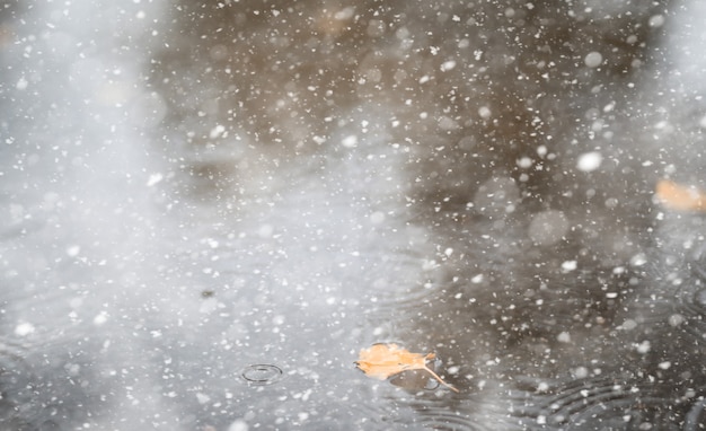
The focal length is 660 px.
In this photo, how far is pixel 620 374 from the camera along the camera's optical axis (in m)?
2.32

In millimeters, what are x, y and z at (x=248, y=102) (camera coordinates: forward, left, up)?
(3074, 485, 526)

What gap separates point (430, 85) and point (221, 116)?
973mm

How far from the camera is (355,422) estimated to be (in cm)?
223

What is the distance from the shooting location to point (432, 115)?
9.80 ft

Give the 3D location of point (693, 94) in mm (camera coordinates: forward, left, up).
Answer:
(2955, -1518, 541)

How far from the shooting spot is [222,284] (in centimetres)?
258

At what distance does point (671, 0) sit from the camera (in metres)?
3.28

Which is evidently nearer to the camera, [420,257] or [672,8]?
[420,257]

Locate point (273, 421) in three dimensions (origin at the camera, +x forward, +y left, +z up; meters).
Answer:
(2.24, 0.27, -0.70)

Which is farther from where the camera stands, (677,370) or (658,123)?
(658,123)

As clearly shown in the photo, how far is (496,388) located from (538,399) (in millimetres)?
143

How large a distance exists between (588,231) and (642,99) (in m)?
0.75

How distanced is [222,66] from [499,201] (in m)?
1.46

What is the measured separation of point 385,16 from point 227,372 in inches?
75.5

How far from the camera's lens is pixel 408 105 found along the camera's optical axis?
3.03m

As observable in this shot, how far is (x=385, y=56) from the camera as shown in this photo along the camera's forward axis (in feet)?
10.4

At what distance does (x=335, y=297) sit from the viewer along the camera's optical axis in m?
2.54

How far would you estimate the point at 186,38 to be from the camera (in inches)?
128

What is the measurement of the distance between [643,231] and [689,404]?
0.70 metres

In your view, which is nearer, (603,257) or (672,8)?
(603,257)
